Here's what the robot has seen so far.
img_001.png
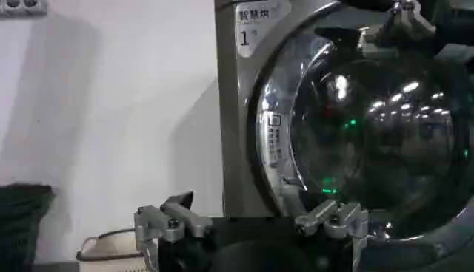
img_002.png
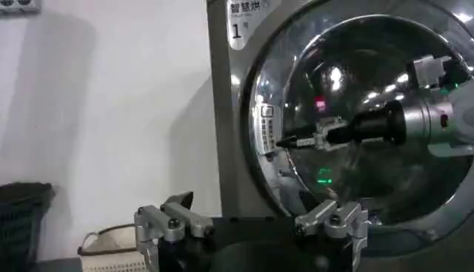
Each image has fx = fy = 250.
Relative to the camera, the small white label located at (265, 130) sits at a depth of 496 mm.
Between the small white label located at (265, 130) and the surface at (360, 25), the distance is 288 mm.
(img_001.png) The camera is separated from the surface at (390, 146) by 500 mm.
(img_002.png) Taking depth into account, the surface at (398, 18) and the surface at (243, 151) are 403 mm apart.
